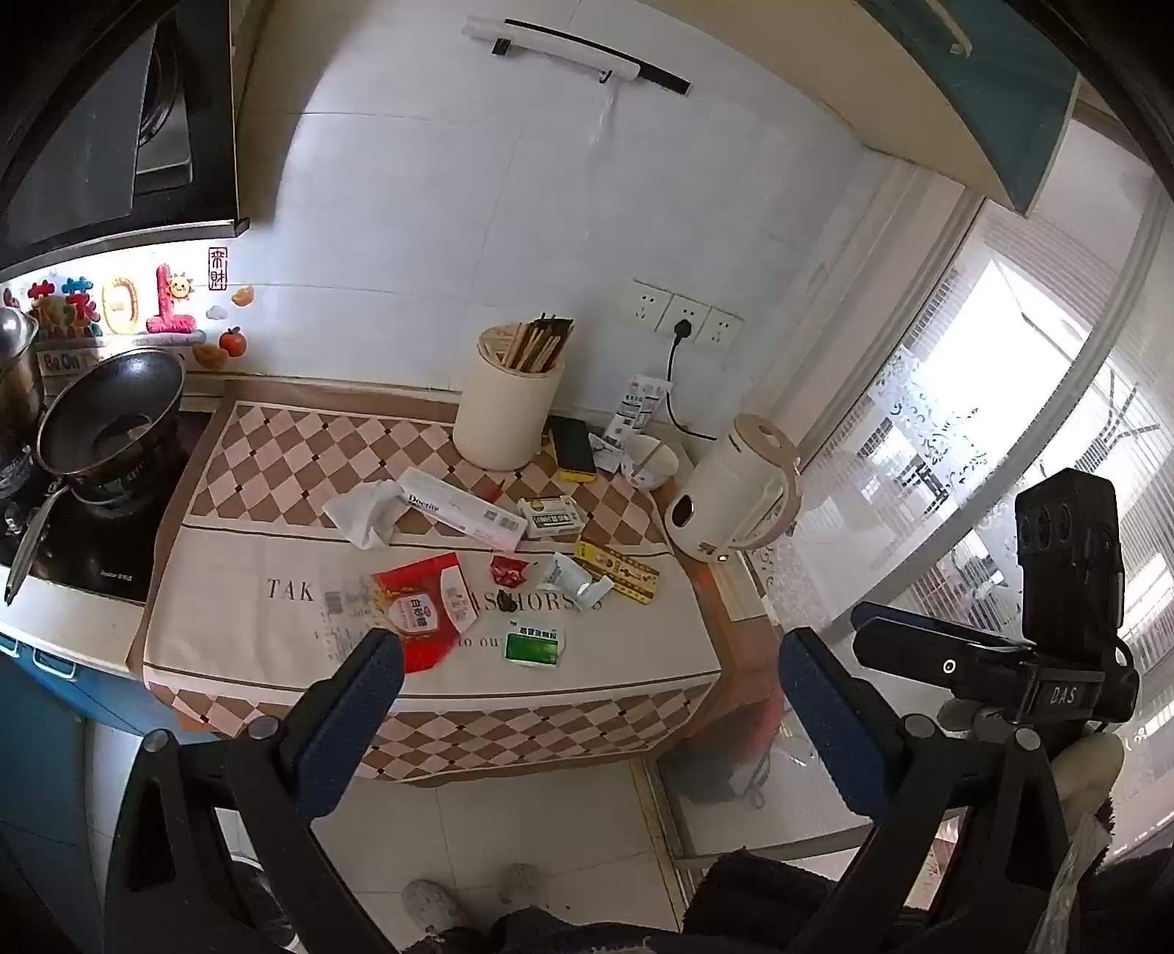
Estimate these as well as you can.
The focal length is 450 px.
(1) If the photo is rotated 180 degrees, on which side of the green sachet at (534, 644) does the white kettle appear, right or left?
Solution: left
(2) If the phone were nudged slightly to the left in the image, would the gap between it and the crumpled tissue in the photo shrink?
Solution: yes
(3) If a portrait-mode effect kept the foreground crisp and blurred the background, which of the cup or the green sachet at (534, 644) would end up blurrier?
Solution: the cup
